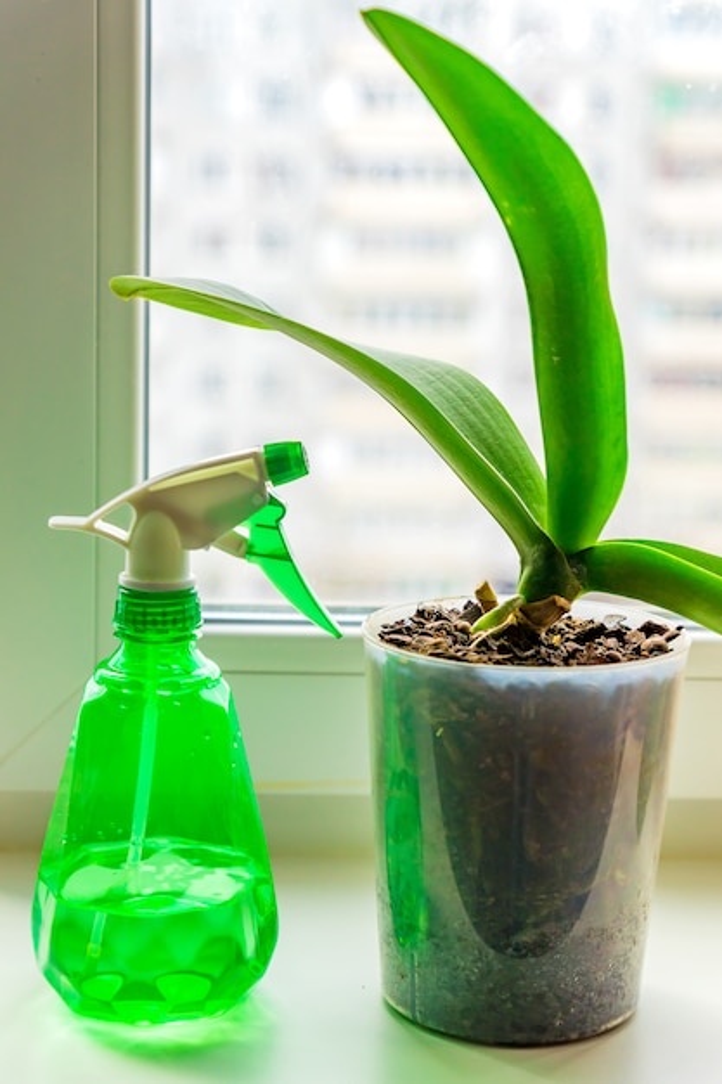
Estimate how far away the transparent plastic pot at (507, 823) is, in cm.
52.3
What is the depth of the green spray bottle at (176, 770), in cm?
55.7
